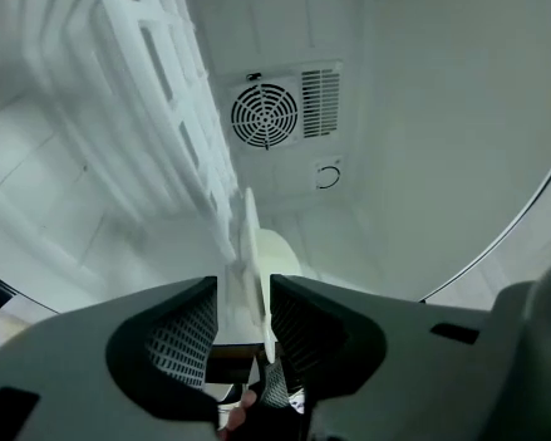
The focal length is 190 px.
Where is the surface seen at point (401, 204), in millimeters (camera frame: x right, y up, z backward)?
(153, 15, -216)

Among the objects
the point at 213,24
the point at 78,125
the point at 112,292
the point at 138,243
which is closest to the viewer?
the point at 213,24

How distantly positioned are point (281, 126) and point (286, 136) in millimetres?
18

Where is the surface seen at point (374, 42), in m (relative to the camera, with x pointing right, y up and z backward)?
(0.122, 0.191, -0.149)

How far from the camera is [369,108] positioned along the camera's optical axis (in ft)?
0.70

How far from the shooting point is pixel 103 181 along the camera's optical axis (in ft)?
0.65

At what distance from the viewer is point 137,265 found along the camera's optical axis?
0.845 ft

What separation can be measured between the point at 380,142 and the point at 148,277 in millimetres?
388

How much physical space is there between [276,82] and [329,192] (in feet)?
0.67

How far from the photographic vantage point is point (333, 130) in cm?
23.5

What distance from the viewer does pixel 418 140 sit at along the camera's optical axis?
0.17 metres

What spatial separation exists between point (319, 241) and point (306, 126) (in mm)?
167

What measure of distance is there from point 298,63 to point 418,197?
195mm

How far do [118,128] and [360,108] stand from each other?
0.32 m

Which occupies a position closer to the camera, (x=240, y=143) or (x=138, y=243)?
(x=240, y=143)

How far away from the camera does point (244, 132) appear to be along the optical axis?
0.21 meters

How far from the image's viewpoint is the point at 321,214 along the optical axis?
0.32 metres

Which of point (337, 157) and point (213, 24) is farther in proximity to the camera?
point (337, 157)

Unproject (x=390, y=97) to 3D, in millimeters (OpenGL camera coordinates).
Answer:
(140, 135, -179)

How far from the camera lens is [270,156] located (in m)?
0.25

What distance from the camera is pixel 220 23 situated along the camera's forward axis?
11.6cm

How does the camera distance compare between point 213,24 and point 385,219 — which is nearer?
point 213,24

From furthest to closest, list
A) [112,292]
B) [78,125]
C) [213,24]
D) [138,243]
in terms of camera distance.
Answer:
1. [138,243]
2. [112,292]
3. [78,125]
4. [213,24]
